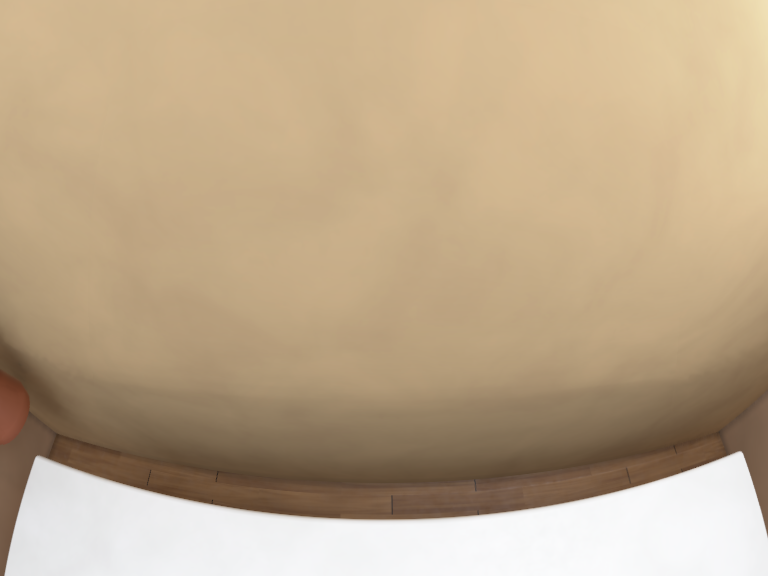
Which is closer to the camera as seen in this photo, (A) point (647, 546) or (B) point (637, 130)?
(B) point (637, 130)

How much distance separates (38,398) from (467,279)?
1.897 metres

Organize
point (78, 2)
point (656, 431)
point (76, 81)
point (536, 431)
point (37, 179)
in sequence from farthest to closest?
1. point (656, 431)
2. point (536, 431)
3. point (37, 179)
4. point (76, 81)
5. point (78, 2)

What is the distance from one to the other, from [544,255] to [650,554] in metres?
0.870

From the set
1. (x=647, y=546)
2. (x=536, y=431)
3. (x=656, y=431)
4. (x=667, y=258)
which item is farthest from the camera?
(x=656, y=431)

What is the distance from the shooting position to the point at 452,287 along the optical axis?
659 mm

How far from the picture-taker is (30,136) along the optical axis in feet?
1.319

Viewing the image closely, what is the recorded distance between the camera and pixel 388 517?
4.632ft

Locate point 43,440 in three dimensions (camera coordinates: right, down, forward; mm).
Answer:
(-1945, 871, 1399)

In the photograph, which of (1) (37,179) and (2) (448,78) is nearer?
(2) (448,78)

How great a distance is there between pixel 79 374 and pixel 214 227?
3.025ft

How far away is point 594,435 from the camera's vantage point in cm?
123.5

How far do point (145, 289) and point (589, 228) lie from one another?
33.15 inches

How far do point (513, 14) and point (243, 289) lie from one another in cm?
61.3

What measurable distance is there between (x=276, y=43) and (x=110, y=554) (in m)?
1.186

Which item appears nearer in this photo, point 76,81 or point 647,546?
point 76,81

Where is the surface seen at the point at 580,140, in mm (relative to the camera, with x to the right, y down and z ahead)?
(276, -207, 453)

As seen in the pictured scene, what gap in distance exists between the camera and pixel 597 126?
0.435 metres

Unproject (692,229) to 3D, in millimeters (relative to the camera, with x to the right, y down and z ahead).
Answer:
(592, -112, 548)

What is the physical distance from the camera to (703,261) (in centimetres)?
60.3

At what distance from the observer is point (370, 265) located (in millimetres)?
623

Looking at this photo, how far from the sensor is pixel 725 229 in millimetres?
541

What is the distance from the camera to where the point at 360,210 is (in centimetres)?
54.6
